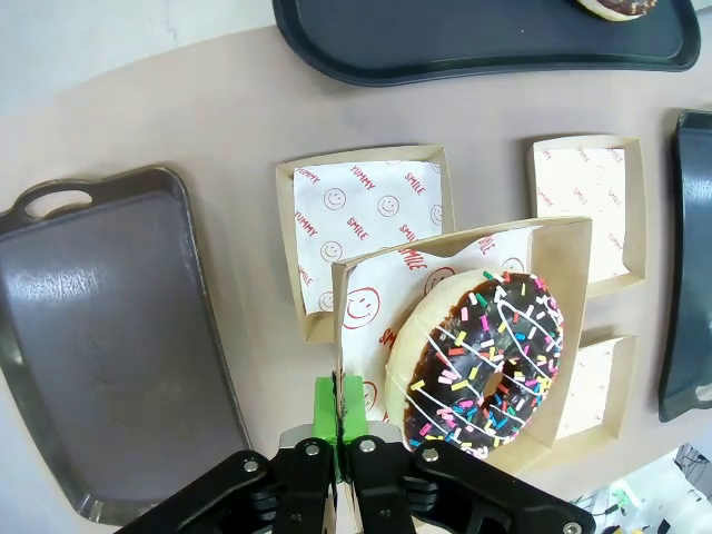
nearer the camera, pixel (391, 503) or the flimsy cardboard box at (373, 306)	pixel (391, 503)
